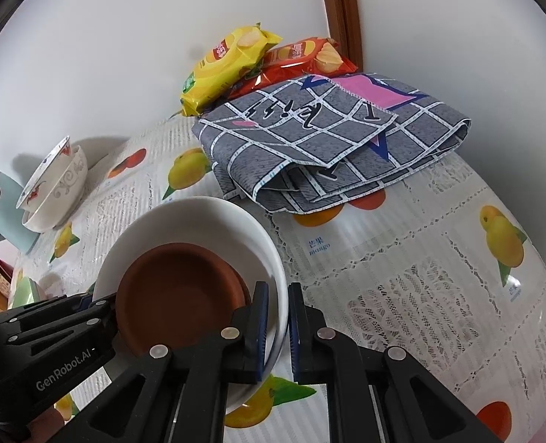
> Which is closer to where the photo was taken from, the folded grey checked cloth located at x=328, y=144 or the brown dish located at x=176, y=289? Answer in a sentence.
Of the folded grey checked cloth located at x=328, y=144 and the brown dish located at x=176, y=289, the lower depth value goes to the brown dish.
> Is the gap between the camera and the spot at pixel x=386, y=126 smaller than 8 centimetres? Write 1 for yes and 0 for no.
0
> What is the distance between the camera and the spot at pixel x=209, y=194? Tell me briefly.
The depth of the spot at pixel x=209, y=194 is 23.0 centimetres.
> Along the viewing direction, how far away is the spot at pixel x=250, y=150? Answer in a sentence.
The estimated depth of the spot at pixel x=250, y=150 from the camera is 15.8 centimetres.
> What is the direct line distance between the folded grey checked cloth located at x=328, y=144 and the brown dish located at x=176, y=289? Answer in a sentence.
The 3D distance between the folded grey checked cloth located at x=328, y=144 and the brown dish located at x=176, y=289 comes to 15.9 centimetres.
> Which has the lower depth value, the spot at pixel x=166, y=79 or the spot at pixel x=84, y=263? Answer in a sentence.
Of the spot at pixel x=84, y=263 and the spot at pixel x=166, y=79, the one nearer the lens is the spot at pixel x=84, y=263.
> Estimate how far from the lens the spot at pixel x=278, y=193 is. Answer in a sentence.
The spot at pixel x=278, y=193 lies at roughly 17.1 centimetres from the camera.
